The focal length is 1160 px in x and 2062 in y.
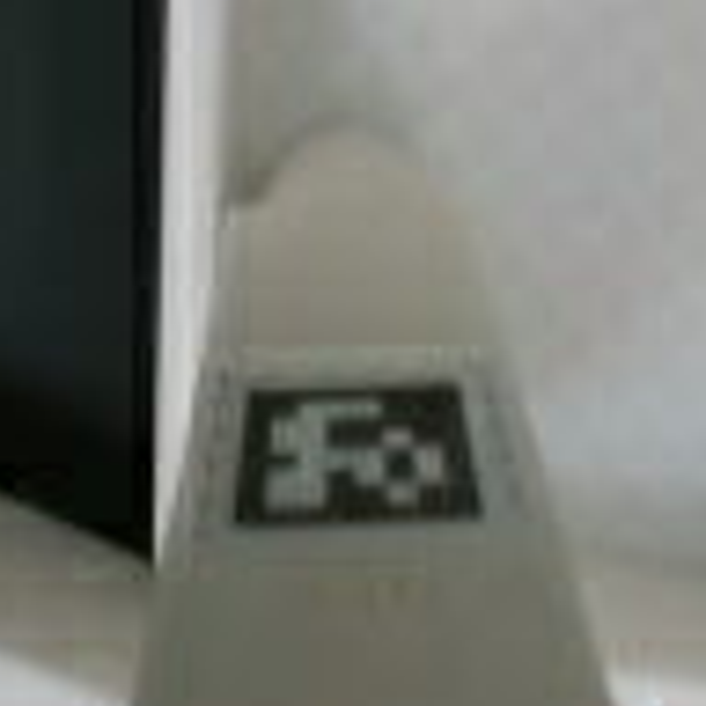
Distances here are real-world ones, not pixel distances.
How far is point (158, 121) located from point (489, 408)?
0.08m

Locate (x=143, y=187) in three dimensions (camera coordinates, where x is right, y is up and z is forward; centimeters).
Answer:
(-3.2, 1.4, 17.8)

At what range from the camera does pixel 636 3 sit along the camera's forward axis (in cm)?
17.5

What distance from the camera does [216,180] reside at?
0.17m

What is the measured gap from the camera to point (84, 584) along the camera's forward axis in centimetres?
17.3

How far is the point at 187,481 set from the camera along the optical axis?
0.335 ft

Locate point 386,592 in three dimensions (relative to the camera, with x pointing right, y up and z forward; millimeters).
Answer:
(3, -10, 88)

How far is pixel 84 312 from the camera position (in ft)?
0.59

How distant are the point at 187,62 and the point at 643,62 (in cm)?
6.9

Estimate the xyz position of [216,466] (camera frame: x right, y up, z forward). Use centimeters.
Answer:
(-1.2, -0.6, 10.4)

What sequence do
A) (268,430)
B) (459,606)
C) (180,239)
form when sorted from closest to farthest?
(459,606) < (268,430) < (180,239)

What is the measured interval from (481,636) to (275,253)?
0.239ft

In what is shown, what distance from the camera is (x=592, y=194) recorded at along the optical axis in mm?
179

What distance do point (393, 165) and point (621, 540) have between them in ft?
0.17

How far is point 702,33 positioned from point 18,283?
0.11m

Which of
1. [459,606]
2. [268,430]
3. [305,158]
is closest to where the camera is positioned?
[459,606]

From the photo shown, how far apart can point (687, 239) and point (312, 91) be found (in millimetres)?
59

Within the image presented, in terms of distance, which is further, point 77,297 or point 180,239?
point 77,297

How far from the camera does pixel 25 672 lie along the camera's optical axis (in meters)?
0.16

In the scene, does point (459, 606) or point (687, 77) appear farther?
point (687, 77)

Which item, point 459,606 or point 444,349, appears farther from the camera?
point 444,349

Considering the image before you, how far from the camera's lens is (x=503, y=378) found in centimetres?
11.9

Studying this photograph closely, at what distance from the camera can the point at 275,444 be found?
107 millimetres
